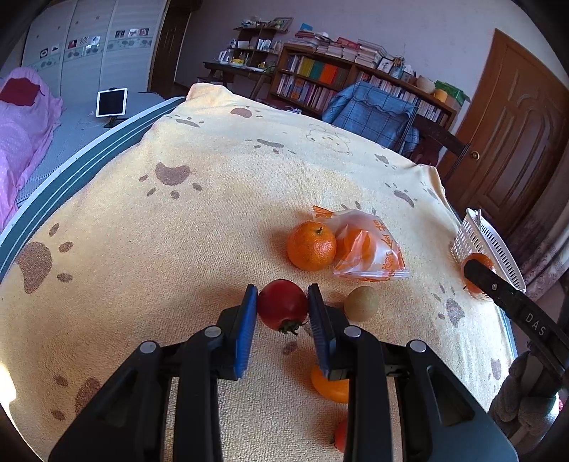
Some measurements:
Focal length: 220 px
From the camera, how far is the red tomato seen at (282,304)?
about 11.1 centimeters
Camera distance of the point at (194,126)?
about 29.8 centimeters
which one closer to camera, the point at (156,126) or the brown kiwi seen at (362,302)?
the brown kiwi seen at (362,302)
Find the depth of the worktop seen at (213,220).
about 18.4 centimeters
